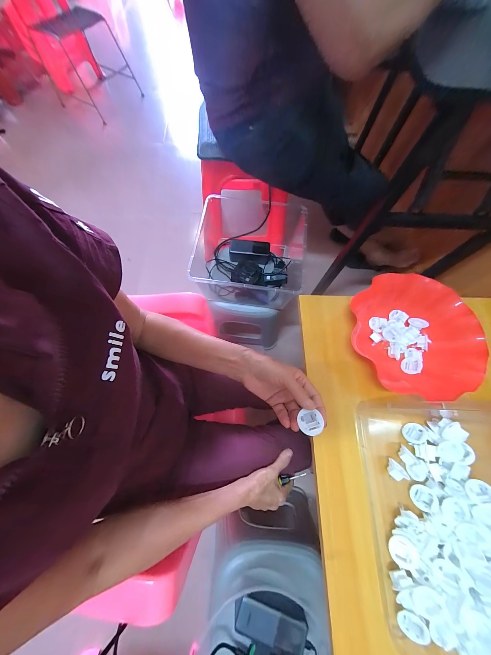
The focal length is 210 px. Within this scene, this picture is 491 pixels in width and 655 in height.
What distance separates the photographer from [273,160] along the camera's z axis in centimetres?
75.7

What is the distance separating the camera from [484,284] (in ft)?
2.44

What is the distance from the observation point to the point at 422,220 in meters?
0.56

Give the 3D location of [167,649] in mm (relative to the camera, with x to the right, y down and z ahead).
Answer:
(-224, 921, 605)

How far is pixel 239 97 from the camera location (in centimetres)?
53.6

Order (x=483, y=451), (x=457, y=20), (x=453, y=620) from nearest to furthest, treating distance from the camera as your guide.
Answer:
(x=453, y=620) → (x=483, y=451) → (x=457, y=20)

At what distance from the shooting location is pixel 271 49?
1.116 ft

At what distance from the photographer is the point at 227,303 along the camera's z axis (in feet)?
2.19

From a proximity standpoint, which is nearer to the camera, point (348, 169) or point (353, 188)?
point (348, 169)

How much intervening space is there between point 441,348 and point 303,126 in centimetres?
65.5

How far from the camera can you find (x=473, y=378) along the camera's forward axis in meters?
0.33

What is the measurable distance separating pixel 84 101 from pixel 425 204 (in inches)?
88.01

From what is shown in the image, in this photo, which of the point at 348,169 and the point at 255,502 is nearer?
the point at 255,502

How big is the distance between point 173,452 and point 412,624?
15.72 inches

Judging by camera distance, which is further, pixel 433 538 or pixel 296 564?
pixel 296 564

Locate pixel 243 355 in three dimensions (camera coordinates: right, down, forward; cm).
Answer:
(-0.3, 4.2, 31.8)

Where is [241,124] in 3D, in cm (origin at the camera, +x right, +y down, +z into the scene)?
(-1.1, -60.7, 63.4)

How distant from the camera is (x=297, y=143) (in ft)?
2.17

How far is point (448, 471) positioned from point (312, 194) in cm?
97.4

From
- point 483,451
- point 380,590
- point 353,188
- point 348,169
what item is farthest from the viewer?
point 353,188

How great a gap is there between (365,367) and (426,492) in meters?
0.20

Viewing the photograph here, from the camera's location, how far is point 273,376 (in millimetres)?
296

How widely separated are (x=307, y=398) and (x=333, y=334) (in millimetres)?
195
